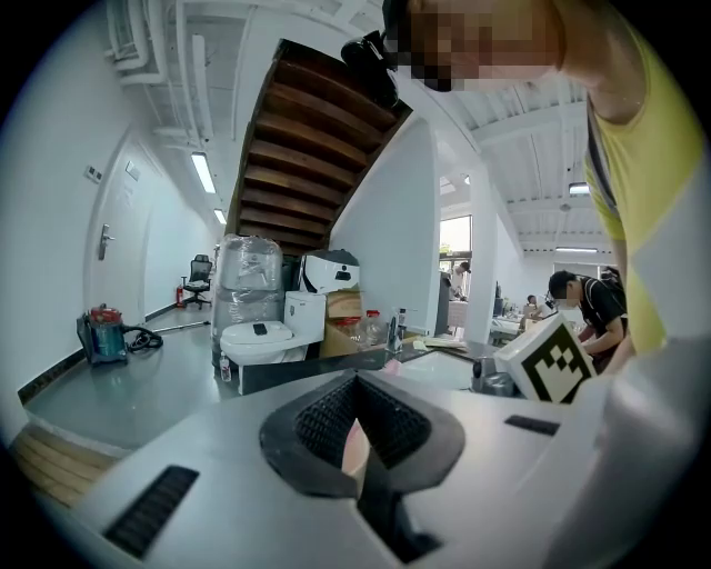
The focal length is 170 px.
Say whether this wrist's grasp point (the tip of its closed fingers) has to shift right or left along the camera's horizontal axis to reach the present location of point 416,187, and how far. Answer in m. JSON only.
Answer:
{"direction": "right", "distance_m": 0.525}

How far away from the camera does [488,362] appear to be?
133 millimetres

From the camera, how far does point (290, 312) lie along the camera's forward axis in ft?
3.939

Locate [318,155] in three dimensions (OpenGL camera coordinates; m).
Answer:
(-0.396, 1.375, -1.497)

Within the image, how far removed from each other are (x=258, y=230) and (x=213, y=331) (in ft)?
4.965

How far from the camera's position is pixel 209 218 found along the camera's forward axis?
3701 millimetres

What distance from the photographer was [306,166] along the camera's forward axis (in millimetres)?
1485

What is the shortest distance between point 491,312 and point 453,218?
665.3 centimetres

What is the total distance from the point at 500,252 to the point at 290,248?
4831mm

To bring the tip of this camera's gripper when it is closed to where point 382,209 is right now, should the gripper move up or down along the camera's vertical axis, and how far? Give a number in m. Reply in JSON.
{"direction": "up", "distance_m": 0.837}

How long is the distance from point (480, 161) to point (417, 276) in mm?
1712

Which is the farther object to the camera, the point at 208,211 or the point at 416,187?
the point at 208,211

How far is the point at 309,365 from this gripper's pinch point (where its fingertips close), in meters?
0.428

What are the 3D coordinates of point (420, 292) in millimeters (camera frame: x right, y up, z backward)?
(502, -67, -1241)

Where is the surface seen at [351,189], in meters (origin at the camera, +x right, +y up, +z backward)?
(-0.048, 1.148, -1.865)

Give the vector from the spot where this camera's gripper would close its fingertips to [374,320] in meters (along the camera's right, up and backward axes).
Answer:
(0.164, -0.271, -1.348)

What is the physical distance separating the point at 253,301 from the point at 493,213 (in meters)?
2.522

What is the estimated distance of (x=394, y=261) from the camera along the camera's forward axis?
1.483 m

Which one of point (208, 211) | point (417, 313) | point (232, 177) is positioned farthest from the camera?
point (208, 211)

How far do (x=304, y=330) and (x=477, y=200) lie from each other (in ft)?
7.285

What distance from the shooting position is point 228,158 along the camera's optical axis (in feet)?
5.979

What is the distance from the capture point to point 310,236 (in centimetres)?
248.1

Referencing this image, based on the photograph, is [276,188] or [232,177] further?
[232,177]

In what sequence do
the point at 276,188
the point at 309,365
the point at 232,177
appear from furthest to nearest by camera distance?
1. the point at 232,177
2. the point at 276,188
3. the point at 309,365

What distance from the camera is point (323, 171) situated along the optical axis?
1.595 meters

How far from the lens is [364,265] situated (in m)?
1.848

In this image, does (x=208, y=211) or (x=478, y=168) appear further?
(x=208, y=211)
